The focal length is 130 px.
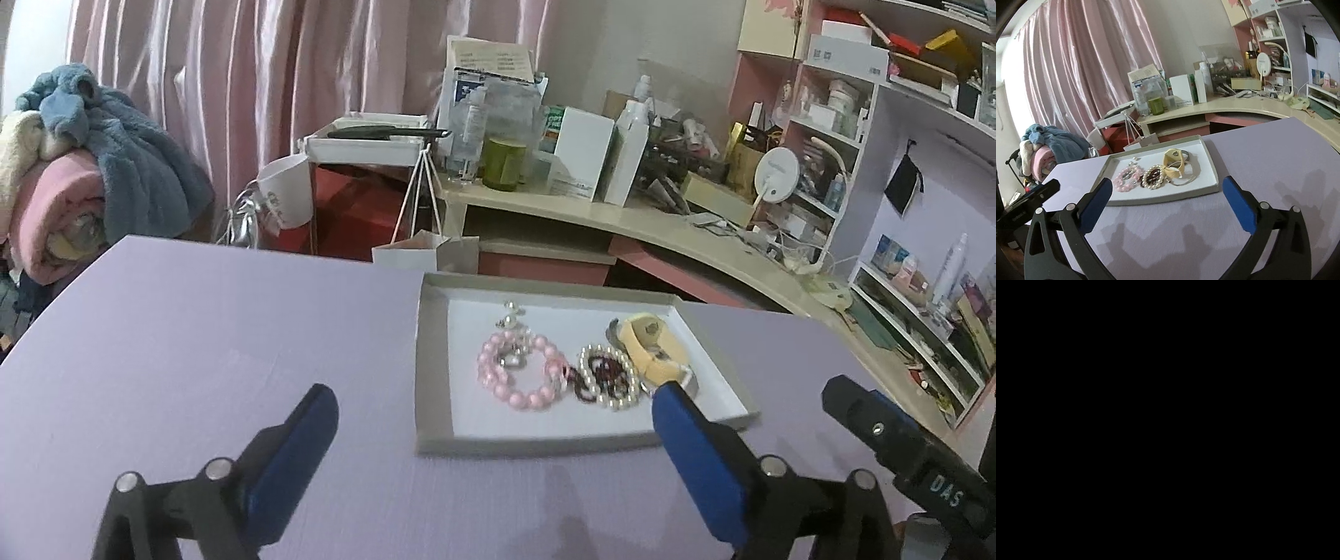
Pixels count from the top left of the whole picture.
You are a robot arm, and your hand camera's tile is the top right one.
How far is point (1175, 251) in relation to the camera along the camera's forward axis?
0.149 metres

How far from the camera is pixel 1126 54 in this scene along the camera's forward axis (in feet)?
2.869

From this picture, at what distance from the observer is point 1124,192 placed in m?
0.287

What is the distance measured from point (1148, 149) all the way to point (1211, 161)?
0.196 m

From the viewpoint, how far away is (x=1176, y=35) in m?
0.808

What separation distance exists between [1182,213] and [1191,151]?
183 mm

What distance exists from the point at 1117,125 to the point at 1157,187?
76.9 cm

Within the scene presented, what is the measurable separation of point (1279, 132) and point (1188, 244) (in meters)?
0.398

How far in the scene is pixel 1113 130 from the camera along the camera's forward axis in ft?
2.764

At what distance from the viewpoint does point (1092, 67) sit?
0.873 meters

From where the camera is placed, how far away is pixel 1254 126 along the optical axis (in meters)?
0.376

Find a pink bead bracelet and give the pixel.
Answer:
(1126, 177)

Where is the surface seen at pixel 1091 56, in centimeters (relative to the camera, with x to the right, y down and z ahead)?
(-65.3, -70.7, 82.9)

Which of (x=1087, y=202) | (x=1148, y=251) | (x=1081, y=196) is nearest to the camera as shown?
(x=1087, y=202)

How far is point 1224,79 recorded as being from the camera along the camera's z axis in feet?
2.718

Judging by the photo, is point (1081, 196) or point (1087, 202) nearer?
point (1087, 202)

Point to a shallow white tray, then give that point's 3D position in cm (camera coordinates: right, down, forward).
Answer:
(1211, 163), at (9.4, 5.2, 27.1)

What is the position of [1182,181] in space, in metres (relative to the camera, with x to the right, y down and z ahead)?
(0.032, 0.090, 0.275)

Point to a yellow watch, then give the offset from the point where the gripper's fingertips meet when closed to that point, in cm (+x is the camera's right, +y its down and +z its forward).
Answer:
[1174,163], offset (1.6, 1.8, 18.1)

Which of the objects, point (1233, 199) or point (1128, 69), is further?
point (1128, 69)
